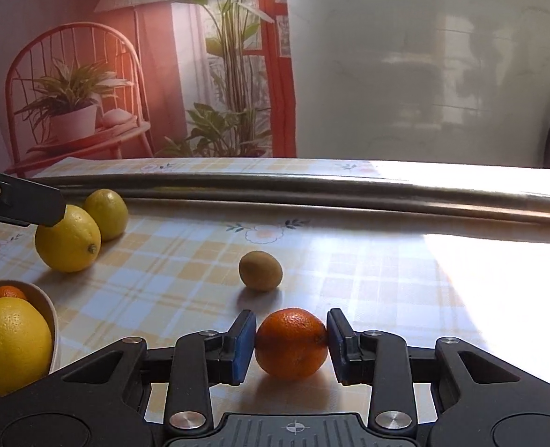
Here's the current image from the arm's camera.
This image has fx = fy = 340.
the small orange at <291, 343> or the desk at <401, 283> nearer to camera small orange
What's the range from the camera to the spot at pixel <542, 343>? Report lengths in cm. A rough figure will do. 15
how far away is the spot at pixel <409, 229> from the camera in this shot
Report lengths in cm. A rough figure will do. 27
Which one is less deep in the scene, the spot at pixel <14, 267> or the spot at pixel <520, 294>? spot at pixel <520, 294>
